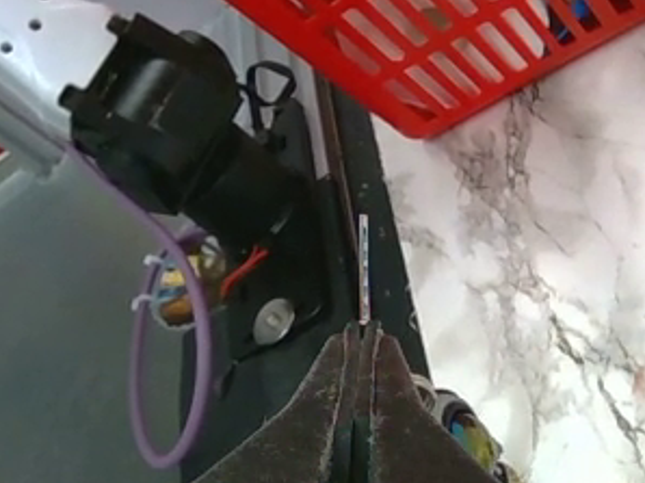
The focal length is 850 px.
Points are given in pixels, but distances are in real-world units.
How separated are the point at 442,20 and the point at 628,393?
0.669 ft

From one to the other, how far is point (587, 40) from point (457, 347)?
174mm

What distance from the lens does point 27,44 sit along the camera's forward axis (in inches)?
17.13

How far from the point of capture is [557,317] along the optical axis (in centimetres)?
37.5

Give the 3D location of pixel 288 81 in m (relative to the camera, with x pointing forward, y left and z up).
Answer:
(0.598, 0.022, 0.112)

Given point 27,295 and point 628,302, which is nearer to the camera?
point 628,302

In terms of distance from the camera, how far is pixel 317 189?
1.752 ft

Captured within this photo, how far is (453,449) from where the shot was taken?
0.094 meters

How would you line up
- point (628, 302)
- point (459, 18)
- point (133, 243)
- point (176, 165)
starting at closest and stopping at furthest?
point (628, 302)
point (459, 18)
point (176, 165)
point (133, 243)

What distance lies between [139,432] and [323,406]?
0.427 metres

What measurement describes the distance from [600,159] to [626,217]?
40 mm

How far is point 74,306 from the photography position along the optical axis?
25.94 inches

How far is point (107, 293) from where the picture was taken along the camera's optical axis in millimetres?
637

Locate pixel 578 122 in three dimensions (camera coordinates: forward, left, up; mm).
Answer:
(428, -132, 61)

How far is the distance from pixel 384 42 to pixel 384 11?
21 millimetres

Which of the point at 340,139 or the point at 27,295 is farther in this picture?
the point at 27,295

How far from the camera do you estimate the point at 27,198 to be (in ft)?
2.720

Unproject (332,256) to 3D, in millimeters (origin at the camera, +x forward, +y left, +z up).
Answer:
(492, -6, -9)

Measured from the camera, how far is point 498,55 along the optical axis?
1.437ft

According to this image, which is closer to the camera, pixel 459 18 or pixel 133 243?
pixel 459 18

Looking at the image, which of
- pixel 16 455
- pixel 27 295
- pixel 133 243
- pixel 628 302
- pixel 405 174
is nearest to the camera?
pixel 628 302

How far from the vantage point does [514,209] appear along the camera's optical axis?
0.426m

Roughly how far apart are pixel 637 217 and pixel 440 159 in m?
0.136
